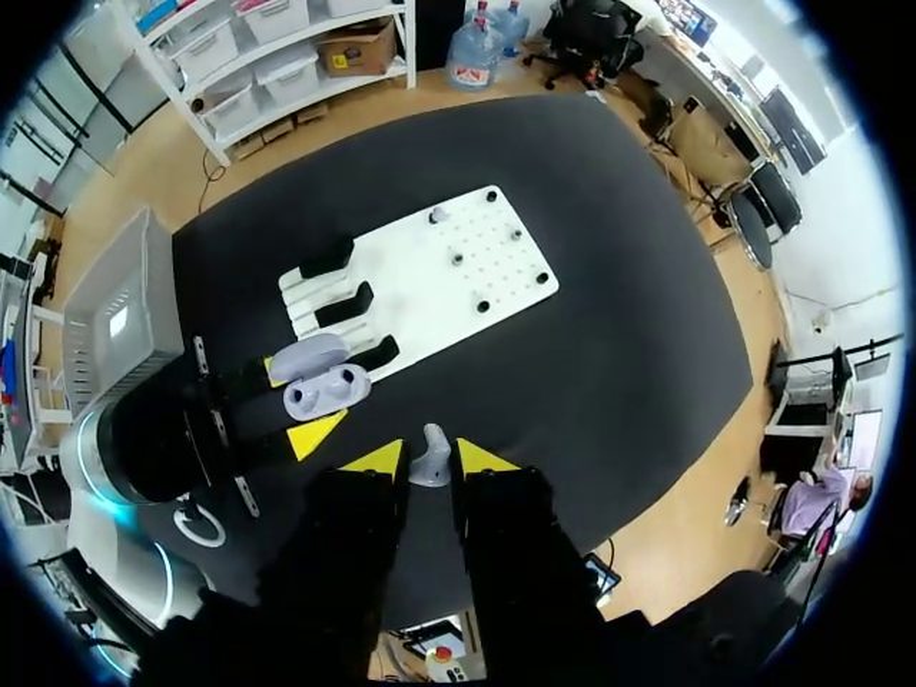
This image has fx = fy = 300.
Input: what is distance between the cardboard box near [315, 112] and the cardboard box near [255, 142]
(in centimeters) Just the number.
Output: 36.1
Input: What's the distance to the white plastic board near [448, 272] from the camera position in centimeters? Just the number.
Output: 33.1
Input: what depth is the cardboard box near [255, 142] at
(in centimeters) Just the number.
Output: 115.0
